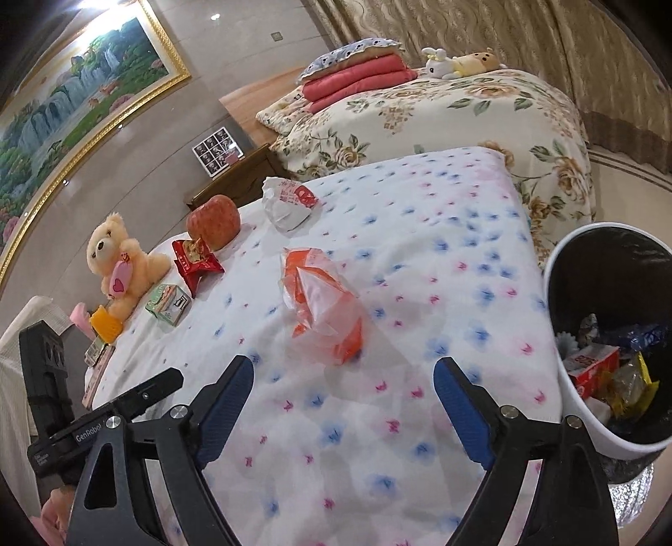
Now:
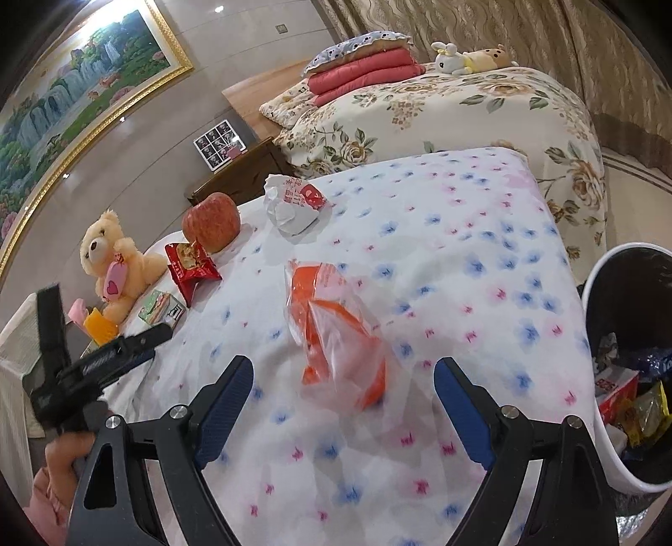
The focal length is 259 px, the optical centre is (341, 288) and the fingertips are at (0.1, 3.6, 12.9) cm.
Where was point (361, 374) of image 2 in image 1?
[336, 320]
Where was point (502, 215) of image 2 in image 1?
[469, 203]
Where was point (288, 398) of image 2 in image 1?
[281, 360]
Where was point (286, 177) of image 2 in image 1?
[281, 179]
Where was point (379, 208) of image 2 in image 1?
[363, 204]
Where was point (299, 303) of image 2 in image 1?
[291, 274]
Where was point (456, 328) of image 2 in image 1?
[422, 294]
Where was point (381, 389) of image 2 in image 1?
[359, 344]
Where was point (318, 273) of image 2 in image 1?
[308, 254]
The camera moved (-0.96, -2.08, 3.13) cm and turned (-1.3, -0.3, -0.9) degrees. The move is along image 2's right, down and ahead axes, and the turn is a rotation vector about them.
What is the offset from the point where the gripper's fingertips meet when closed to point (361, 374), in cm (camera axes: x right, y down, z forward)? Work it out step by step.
In image 1: (336, 320)
Lens distortion: small
With the camera's turn undone = (336, 320) rotated by (1.3, 0.3, 0.9) degrees = (337, 314)
Shift in y = 314 - 374 = -60 px
Pixels from centre = 314 - 288 = 26 px
Depth = (focal length * move down - pixels from centre * move ahead) / shift = (259 * (-2.08) - 26 * 3.13) / (-60) = (-538.72 - 81.38) / (-60) = -620.1 / (-60) = 10.3 cm
Right of the camera ~ 0.8 cm
Down from the camera ~ 3.6 cm
Offset = (right, down, depth) - fingertips = (0.8, 3.6, 10.3) - (0.1, 3.6, 12.9) = (0.7, 0.0, -2.6) cm
Between the fingers? maybe
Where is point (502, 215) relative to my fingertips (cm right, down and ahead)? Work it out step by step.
In image 1: (469, 203)
Lens distortion: too large to triangulate
Estimated depth ~ 16.7 cm
Right of the camera ~ 12.5 cm
Down from the camera ~ -5.7 cm
Offset = (right, down, depth) - fingertips = (12.5, -5.7, 16.7) - (0.1, 3.6, 12.9) = (12.4, -9.3, 3.8) cm
Between the fingers? no
